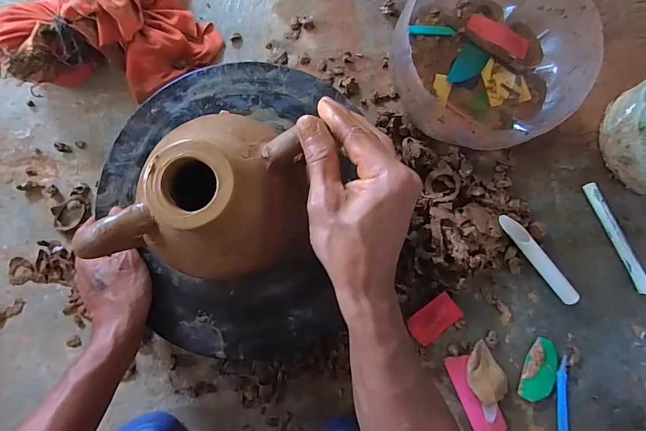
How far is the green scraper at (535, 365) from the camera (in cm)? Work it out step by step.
Endpoints: (546, 338), (530, 402)
Actual span ≈ 9.0 cm
Apparent span = √((546 − 530)² + (402 − 338)²) = 66 px
Focal length ≈ 370 px
Depth = focal length × actual span / apparent span = 370 × 9.0 / 66 = 50.5 cm
